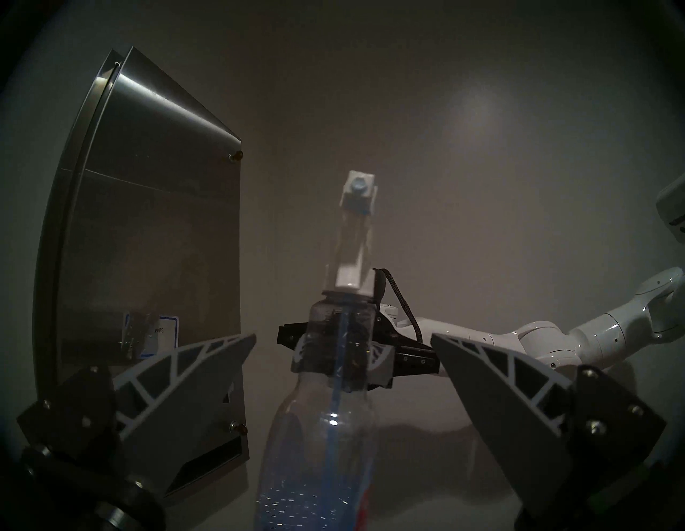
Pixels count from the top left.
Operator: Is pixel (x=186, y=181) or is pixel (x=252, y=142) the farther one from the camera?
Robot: That's pixel (x=252, y=142).
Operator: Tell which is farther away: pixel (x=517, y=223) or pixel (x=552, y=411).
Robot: Pixel (x=517, y=223) is further.
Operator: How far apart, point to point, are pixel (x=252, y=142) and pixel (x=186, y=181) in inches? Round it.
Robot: Estimated: 15 inches.
